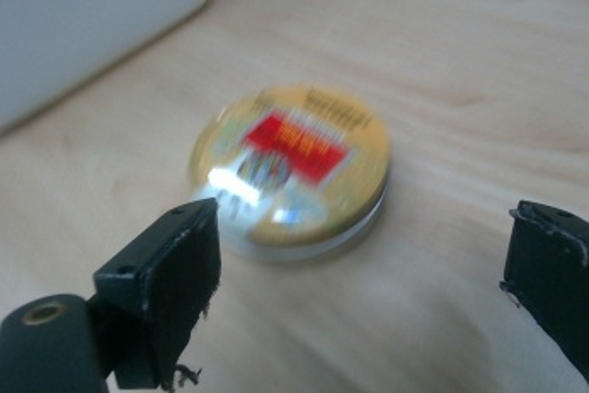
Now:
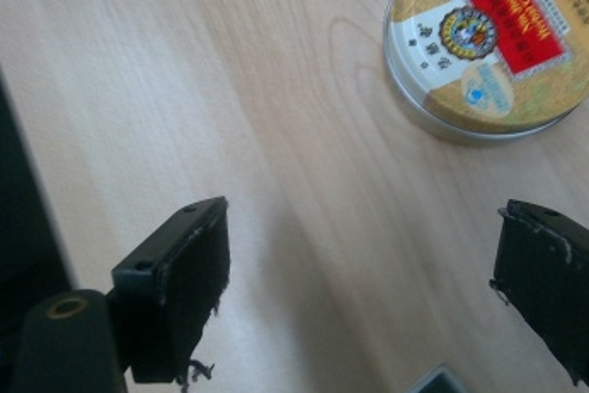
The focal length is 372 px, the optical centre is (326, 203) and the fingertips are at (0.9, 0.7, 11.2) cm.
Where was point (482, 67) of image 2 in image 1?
[287, 192]
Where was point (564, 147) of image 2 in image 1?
[408, 220]
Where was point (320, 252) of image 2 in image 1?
out of view
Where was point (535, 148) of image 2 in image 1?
[385, 234]
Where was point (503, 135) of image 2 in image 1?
[340, 235]
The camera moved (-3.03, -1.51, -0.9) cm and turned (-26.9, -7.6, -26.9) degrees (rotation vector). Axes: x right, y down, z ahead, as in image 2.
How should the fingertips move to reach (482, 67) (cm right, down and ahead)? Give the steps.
Same point in image 1: (287, 192)
Lens distortion: small
Without the rotation = (287, 192) rotated by (26.9, 7.6, 26.9) degrees = (389, 0)
Parallax in x = 389 - 482 = -93 px
Pixels from centre = 389 - 326 = 63 px
Depth = (focal length · move right - pixels from centre · move ahead) / parallax = (372 · (-3.03) - 63 · (-0.9)) / (-93) = (-1127.16 - (-56.7)) / (-93) = -1070.46 / (-93) = 11.5 cm
Right of the camera = (x - centre x) · depth / focal length = (482 - 326) · 11.5 / 372 = 4.8 cm
Down from the camera = (y - centre y) · depth / focal length = (67 - 203) · 11.5 / 372 = -4.2 cm
From the fingertips = (right, down, depth) - fingertips = (4.8, -4.2, 11.5) - (0.9, 0.7, 11.2) = (3.9, -4.9, 0.3) cm
Between the fingers? no
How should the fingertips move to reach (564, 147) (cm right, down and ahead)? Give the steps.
Same point in image 1: (408, 220)
Lens distortion: small
Without the rotation = (408, 220) rotated by (26.9, 7.6, 26.9) degrees = (493, 93)
Parallax in x = 493 - 564 = -71 px
Pixels from centre = 493 - 326 = 167 px
Depth = (focal length · move right - pixels from centre · move ahead) / parallax = (372 · (-3.03) - 167 · (-0.9)) / (-71) = (-1127.16 - (-150.3)) / (-71) = -976.86 / (-71) = 13.8 cm
Right of the camera = (x - centre x) · depth / focal length = (564 - 326) · 13.8 / 372 = 8.8 cm
Down from the camera = (y - centre y) · depth / focal length = (147 - 203) · 13.8 / 372 = -2.1 cm
From the fingertips = (right, down, depth) - fingertips = (8.8, -2.1, 13.8) - (0.9, 0.7, 11.2) = (7.9, -2.8, 2.6) cm
Between the fingers? no
